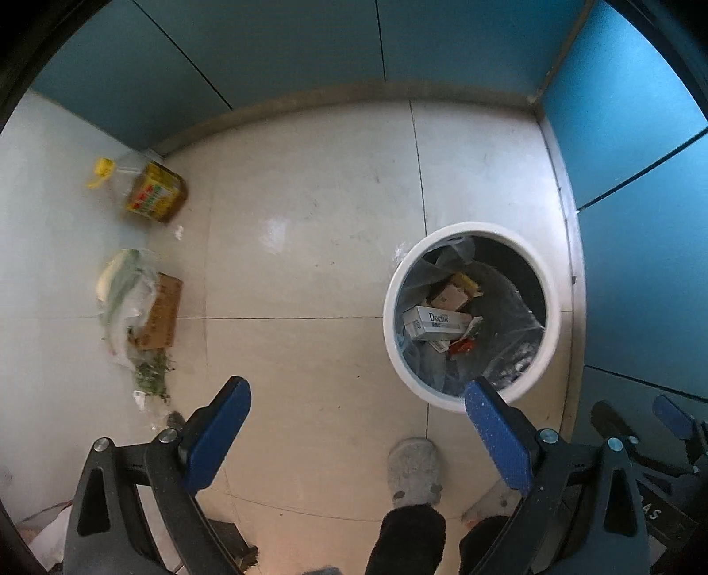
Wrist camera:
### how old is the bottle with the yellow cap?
Can't tell the bottle's age from a photo.

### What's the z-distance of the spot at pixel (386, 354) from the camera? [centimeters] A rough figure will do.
roughly 58 cm

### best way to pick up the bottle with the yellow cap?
Grip around the body, keep it upright.

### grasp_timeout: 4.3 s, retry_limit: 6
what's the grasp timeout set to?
The grasp timeout is 4.3 s.

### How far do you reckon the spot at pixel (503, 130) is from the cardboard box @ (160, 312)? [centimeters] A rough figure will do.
roughly 106 cm

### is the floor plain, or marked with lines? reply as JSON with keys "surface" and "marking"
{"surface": "floor", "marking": "thin dark lines between tiles"}

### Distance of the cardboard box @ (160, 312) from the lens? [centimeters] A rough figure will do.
roughly 59 cm

